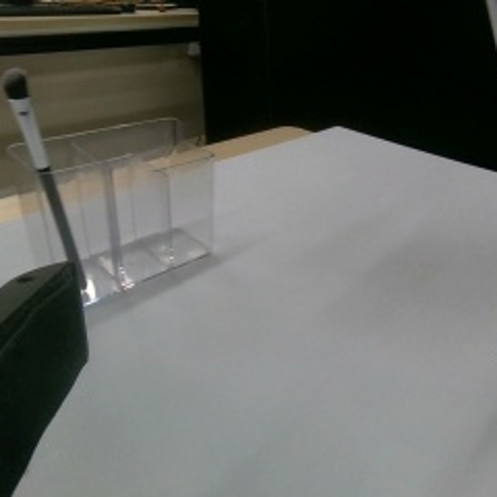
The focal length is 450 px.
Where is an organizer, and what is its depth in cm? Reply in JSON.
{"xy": [131, 174], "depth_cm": 28.7}
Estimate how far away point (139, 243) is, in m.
0.316
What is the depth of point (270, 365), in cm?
26.9
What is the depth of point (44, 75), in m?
1.384
